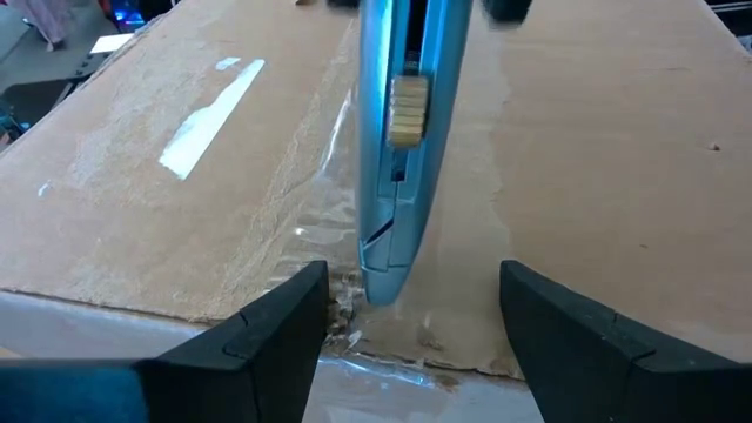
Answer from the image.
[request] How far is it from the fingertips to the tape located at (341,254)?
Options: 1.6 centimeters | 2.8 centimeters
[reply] 2.8 centimeters
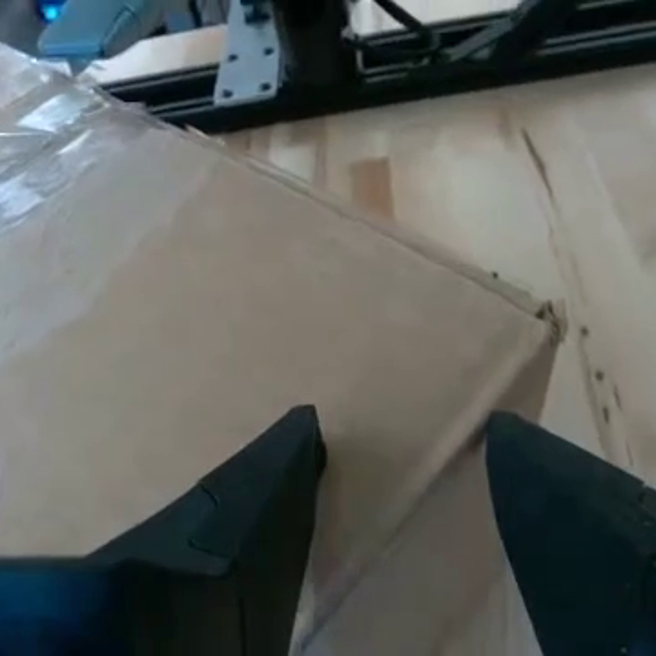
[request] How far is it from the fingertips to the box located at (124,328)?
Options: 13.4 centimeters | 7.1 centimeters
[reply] 7.1 centimeters
